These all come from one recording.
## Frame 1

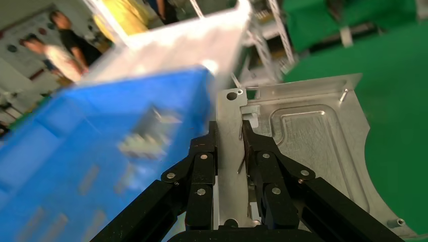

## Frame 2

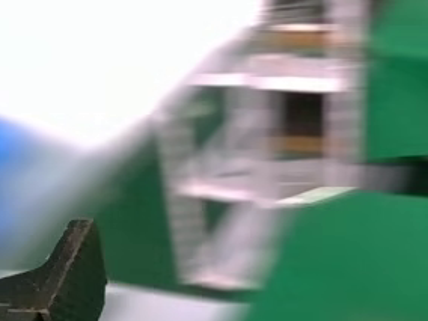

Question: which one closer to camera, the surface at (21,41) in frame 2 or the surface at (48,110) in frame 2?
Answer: surface at (48,110) in frame 2

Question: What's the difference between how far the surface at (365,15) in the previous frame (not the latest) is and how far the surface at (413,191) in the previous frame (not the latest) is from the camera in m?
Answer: 0.798

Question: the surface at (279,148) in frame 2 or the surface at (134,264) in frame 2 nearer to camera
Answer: surface at (279,148) in frame 2

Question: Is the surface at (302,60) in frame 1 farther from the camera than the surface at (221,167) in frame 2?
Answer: no

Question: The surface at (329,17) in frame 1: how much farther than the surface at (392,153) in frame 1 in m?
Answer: 0.785

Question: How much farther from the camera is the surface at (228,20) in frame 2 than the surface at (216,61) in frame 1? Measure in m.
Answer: 0.165

